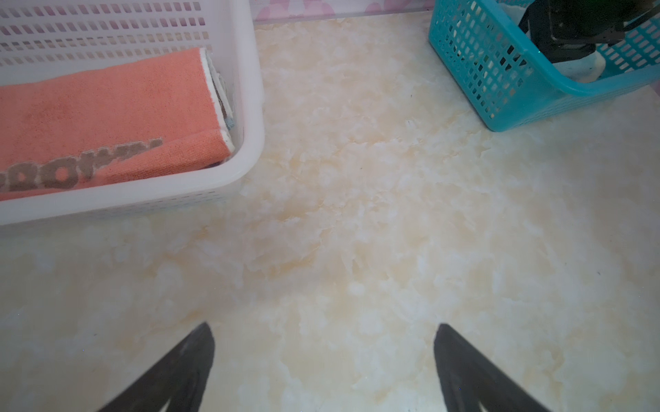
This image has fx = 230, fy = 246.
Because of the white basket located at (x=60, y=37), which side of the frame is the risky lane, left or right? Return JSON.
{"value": "left"}

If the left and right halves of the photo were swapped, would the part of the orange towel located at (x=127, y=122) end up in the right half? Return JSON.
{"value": "yes"}

